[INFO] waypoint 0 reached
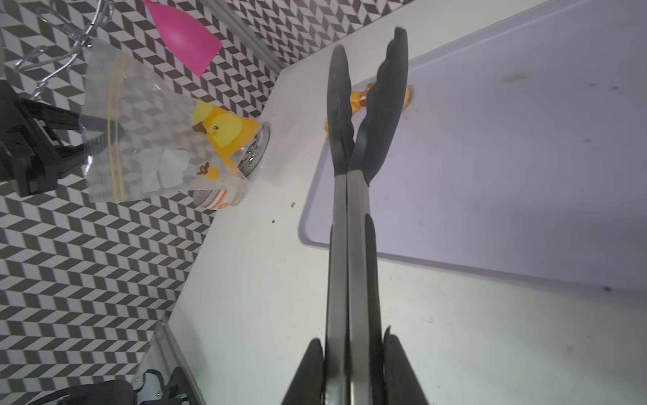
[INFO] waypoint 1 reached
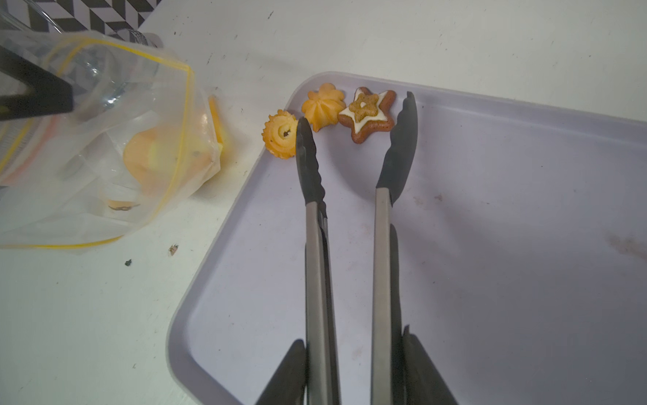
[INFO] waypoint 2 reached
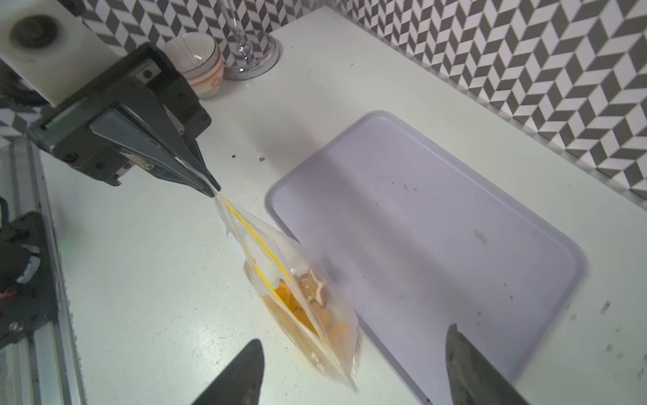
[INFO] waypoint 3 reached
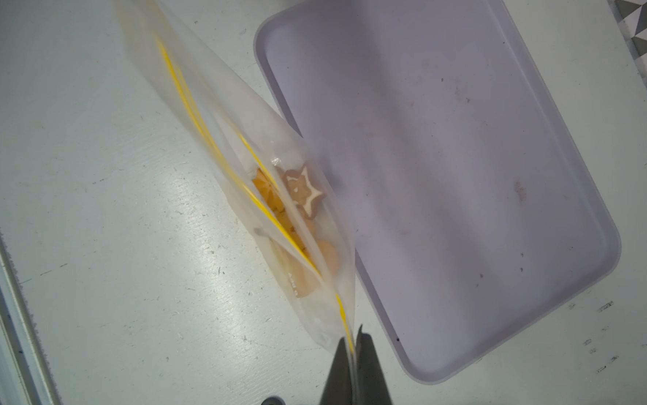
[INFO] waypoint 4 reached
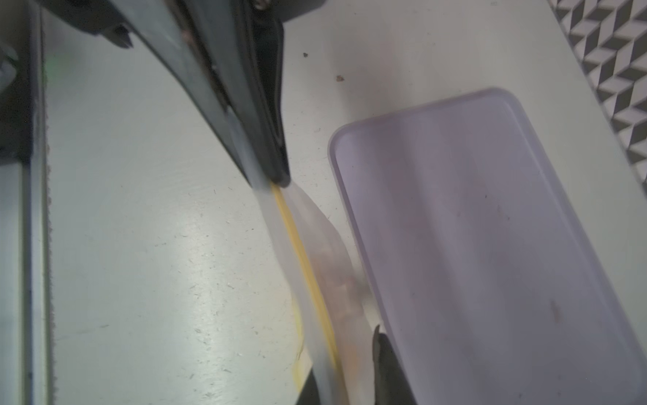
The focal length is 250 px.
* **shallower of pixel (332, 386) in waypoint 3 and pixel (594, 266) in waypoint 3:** Pixel (332, 386) in waypoint 3
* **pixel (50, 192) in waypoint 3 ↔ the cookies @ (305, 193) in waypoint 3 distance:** 25.4 cm
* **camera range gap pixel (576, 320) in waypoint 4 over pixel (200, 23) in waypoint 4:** 20.4 cm
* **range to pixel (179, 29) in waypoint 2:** 58.5 cm
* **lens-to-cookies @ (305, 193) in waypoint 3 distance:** 25.3 cm
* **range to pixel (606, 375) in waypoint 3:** 25.7 cm
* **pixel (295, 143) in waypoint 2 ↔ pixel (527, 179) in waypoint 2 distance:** 38.8 cm
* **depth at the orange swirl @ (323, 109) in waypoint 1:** 22.6 cm
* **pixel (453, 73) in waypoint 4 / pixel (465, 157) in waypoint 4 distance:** 13.0 cm
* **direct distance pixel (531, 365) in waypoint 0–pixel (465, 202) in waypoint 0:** 12.2 cm
